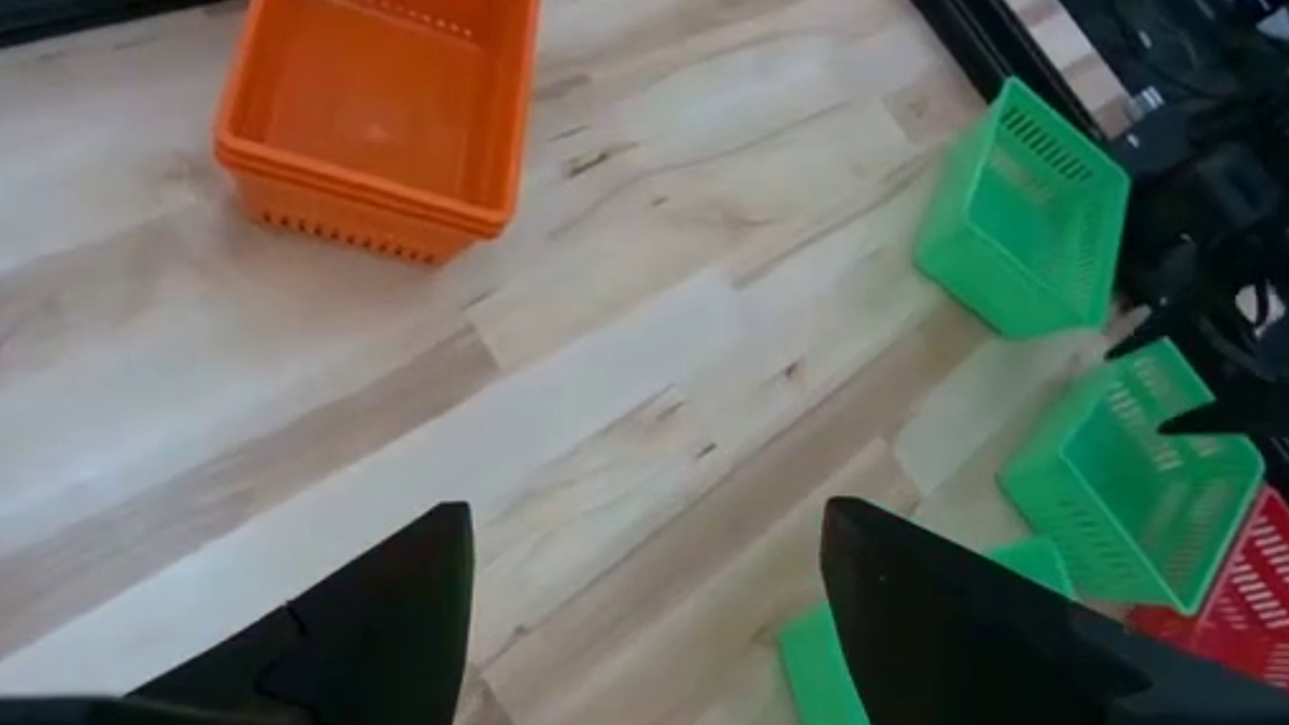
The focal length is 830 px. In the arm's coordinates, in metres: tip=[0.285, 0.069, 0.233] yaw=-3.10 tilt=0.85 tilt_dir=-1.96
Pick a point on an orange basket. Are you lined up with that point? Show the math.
Orange basket: pixel (369, 131)
Where the gripper would land if it went straight down: (334, 672)
Error right in the picture ≈ -0.013 m, ignoring height (the point only appears right of the landing spot because of the viewpoint)
Error up in the picture ≈ 0.240 m
Picture right, in the arm's axes = (cos(yaw), sin(yaw)) = (cos(-3.10), sin(-3.10)) = (-0.999, -0.042)
Picture up, in the arm's axes = (-sin(yaw), cos(yaw)) = (0.042, -0.999)
Move = error right × picture right + error up × picture up = -0.013 × (-0.999, -0.042) + 0.240 × (0.042, -0.999) = (0.023, -0.239) m
Target = tip + move = (0.285, 0.069) + (0.023, -0.239) = (0.308, -0.170) m
Distance to move = √(0.023² + (-0.239)²) = 0.240 m
Lined up (within 0.02 m)? 0.240 ≥ 0.02, so no
